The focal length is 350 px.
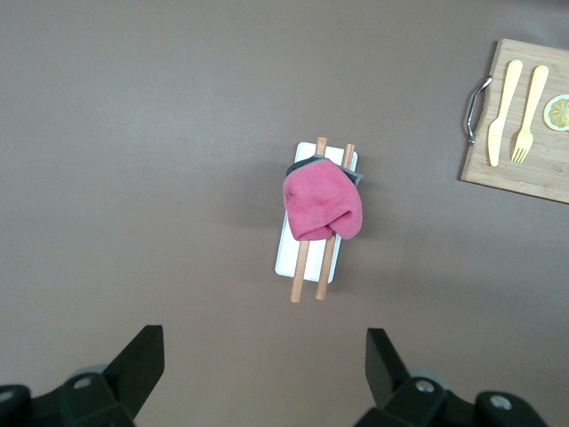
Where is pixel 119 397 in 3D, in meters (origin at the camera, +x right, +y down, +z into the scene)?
(-0.057, 0.061, 0.115)

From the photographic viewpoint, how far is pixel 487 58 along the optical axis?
0.580 meters

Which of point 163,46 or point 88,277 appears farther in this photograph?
point 88,277

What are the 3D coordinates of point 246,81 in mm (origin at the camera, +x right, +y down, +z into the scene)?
(-71, -236, 597)

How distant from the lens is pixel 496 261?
24.41 inches

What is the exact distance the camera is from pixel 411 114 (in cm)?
59.5

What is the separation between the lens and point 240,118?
1.985 feet

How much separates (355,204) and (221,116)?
0.987ft

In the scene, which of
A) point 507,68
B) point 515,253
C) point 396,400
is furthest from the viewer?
point 515,253

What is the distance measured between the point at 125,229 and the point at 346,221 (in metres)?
0.416

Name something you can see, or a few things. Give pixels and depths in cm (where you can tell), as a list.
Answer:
- yellow knife (501, 111): 57.7 cm
- white tray (292, 253)
- cloth (324, 203): 45.3 cm
- wooden board (524, 169): 58.9 cm

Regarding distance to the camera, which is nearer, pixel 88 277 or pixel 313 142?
pixel 313 142

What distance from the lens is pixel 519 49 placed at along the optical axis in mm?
569

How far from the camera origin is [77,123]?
24.17 inches

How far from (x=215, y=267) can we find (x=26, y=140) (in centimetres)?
41.3

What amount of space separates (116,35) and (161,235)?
1.175 feet

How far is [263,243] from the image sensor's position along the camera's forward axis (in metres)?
0.630

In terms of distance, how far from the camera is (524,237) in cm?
61.3
